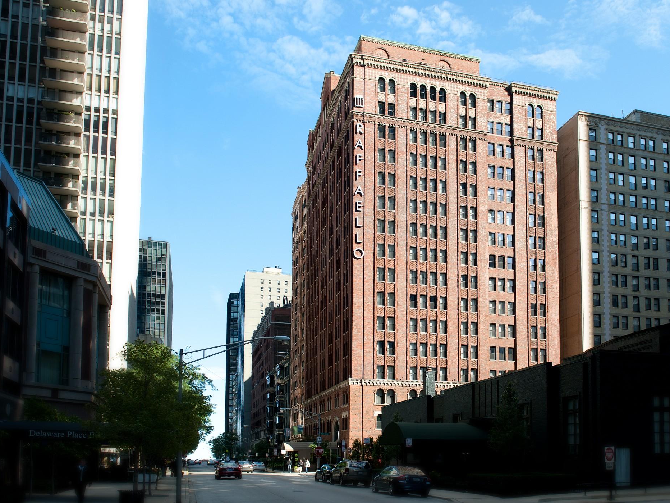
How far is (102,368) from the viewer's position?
67.3m

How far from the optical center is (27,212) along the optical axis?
5116 cm

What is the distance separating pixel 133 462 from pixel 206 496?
4362 mm

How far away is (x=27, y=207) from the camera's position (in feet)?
167

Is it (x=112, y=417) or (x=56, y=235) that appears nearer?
(x=112, y=417)

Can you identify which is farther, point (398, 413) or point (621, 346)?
point (398, 413)

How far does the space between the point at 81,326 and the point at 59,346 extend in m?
2.50

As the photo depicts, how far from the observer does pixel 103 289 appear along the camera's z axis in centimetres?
6522

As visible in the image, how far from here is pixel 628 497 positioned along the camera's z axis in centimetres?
3126

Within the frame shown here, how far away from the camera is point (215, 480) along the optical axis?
65862 mm

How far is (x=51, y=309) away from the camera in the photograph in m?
54.8

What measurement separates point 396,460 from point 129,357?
22.3m

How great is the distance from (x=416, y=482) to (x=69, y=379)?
99.4ft

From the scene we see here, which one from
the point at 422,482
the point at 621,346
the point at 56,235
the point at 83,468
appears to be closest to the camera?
the point at 83,468

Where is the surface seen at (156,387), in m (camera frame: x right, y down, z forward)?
(-8.75, 6.64, 37.64)

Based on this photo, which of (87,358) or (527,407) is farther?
(87,358)

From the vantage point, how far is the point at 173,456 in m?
41.1

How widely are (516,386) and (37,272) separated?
32078mm

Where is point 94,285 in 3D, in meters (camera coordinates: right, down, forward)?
(-18.59, 2.60, 59.46)

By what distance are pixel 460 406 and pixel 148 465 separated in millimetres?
20220

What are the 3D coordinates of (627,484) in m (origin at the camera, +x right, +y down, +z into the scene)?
(13.29, 10.59, 34.91)

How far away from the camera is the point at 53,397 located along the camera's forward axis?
175ft

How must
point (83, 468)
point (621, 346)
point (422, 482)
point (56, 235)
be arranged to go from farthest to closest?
point (56, 235) → point (621, 346) → point (422, 482) → point (83, 468)
